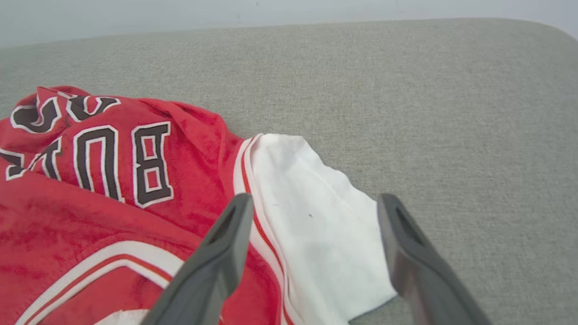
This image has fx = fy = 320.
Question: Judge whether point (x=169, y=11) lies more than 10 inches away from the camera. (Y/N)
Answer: Y

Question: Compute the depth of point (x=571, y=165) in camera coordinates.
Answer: 8.5 inches

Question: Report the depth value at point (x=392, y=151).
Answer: 9.3 inches

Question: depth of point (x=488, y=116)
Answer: 9.9 inches

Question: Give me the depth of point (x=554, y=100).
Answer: 10.3 inches

